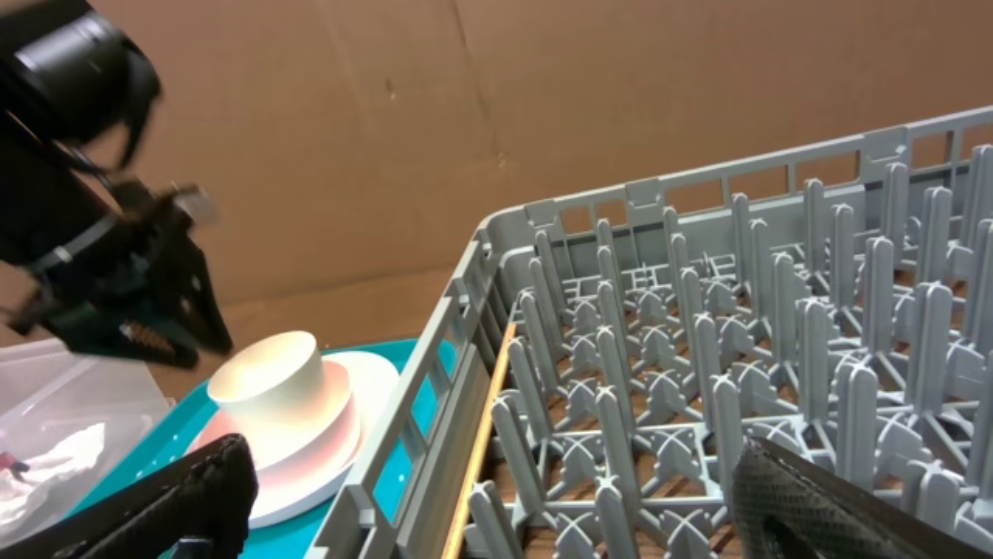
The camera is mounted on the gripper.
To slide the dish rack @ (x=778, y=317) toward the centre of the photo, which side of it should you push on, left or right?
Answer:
Right.
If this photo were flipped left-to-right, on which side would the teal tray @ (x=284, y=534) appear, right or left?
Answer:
Right.
